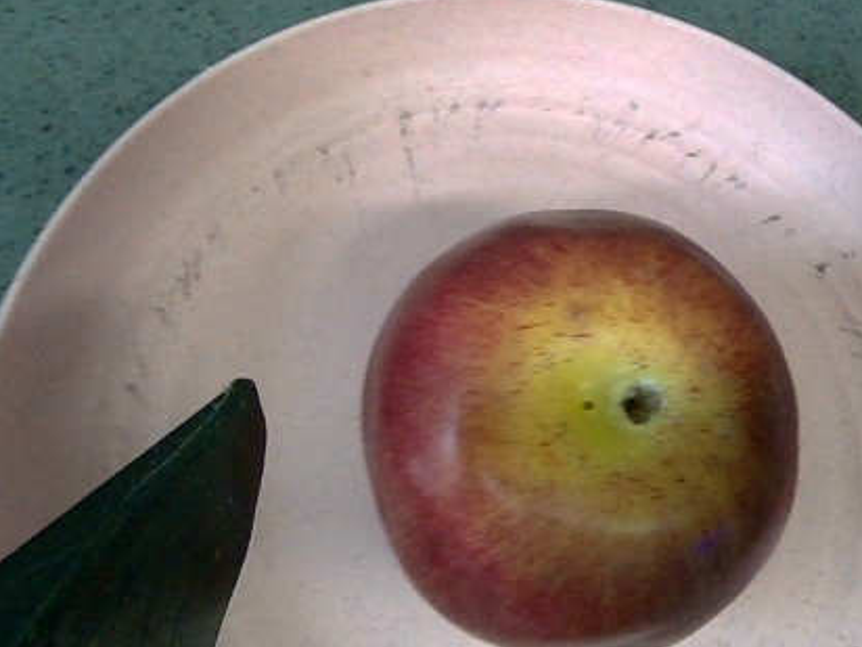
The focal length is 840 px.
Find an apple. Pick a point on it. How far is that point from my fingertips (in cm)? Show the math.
Where the fingertips would meet: at (588, 416), depth ≈ 10.2 cm
Apple: at (580, 396), depth ≈ 12.5 cm
Forward = object depth - fingertip depth = 12.5 - 10.2 = 2.3 cm
Right of the fingertips ≈ 0.1 cm
Down from the fingertips ≈ 0.2 cm
Distance = √(forward² + right² + down²) = √(2.3² + 0.1² + 0.2²) = 2.3 cm
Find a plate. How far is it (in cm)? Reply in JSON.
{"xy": [245, 237], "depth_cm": 20.5}
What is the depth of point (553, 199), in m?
0.224
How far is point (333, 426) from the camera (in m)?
0.187
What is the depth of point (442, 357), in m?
0.129
